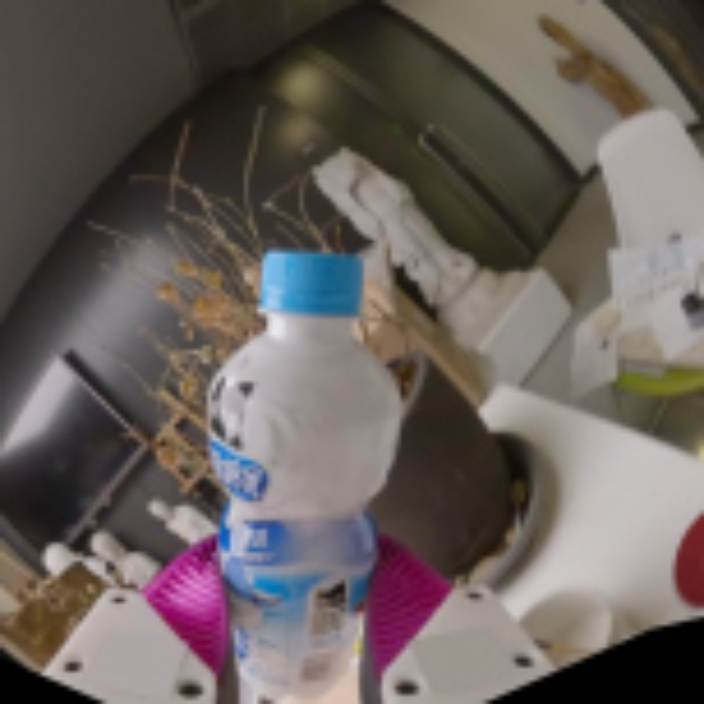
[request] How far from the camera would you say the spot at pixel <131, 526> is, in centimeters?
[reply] 228.6 cm
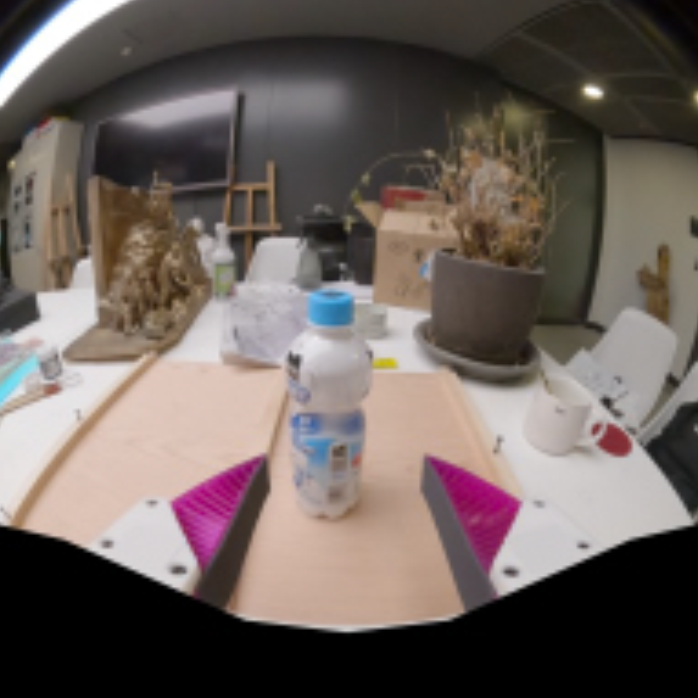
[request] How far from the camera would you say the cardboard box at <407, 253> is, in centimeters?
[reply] 83.2 cm
